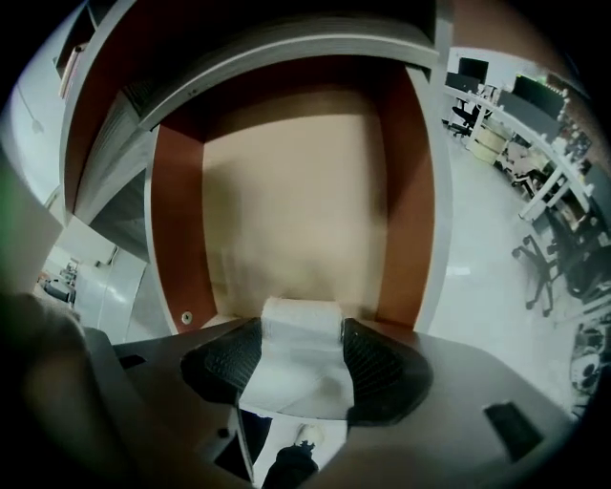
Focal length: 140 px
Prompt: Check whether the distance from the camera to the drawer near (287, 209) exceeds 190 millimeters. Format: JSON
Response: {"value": false}

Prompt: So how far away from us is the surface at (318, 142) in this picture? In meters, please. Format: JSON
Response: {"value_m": 0.100}

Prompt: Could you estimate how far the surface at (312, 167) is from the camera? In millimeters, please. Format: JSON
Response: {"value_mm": 106}

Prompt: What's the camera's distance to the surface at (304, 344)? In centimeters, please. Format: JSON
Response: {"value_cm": 9.1}

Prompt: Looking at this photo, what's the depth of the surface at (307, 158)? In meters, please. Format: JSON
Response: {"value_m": 0.104}

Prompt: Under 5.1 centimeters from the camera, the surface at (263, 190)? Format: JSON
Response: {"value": false}

